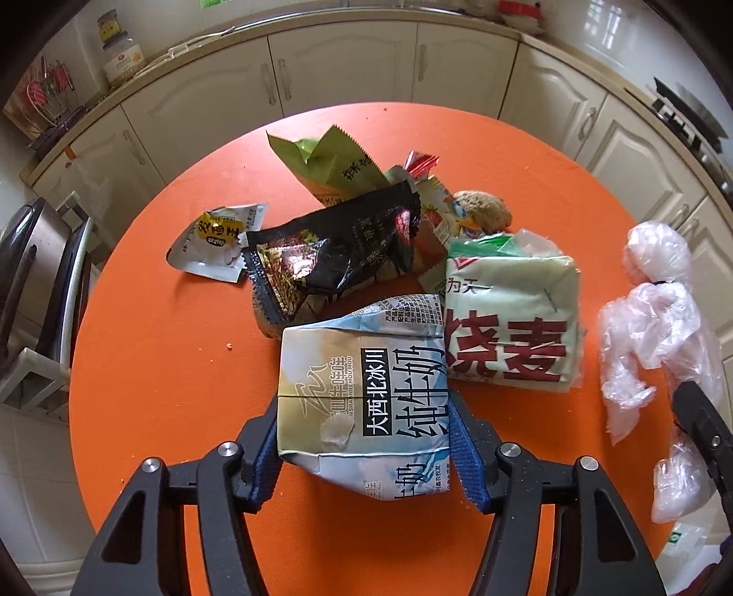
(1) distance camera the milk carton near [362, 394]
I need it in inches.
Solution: 3.8
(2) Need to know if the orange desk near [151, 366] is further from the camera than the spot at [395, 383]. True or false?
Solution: True
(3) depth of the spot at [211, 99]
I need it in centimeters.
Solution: 52.2
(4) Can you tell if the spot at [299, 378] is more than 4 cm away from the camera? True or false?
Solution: True
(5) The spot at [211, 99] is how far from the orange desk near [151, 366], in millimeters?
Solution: 793
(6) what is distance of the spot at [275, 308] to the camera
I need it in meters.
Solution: 0.129
